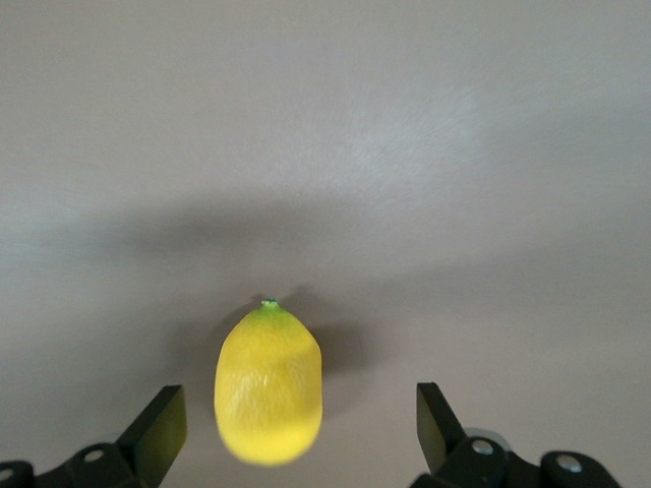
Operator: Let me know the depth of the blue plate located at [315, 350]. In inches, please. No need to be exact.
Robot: not in view
Operator: which is nearer, the spot at [554, 273] or the spot at [241, 414]
Robot: the spot at [241, 414]
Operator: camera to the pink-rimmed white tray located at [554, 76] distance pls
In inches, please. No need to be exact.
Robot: pink-rimmed white tray not found
